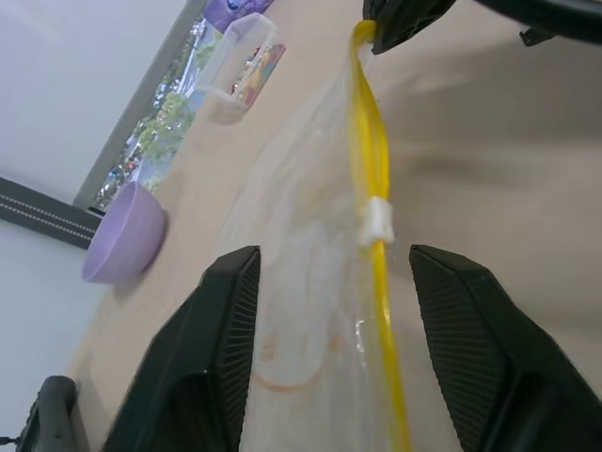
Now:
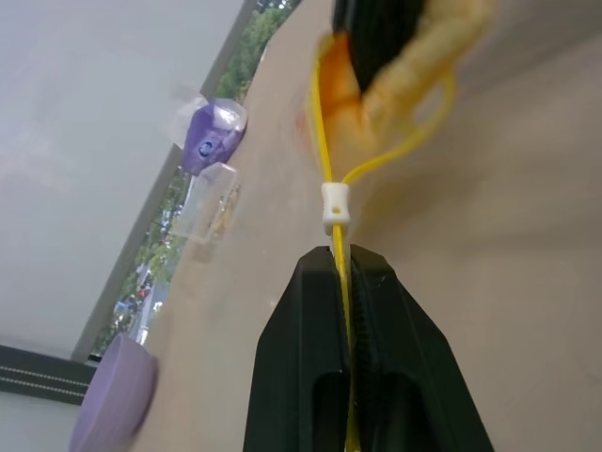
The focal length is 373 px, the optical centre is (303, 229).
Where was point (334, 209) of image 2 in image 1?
moved
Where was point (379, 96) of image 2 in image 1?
out of view
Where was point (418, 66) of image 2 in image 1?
out of view
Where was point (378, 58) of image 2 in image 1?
out of view
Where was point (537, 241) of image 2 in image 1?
out of view
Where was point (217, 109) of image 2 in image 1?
out of view
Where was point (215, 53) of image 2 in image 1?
out of view
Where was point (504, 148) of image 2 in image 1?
out of view
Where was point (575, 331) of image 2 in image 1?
out of view
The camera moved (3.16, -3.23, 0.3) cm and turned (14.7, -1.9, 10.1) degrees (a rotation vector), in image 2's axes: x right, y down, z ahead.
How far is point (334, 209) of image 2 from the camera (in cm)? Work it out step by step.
Match in image 1: it moved, so can't triangulate
Depth by eye ≈ 9.4 cm
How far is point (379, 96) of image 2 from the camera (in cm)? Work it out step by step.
Match in image 1: out of view, so can't triangulate
Depth by eye ≈ 13.7 cm
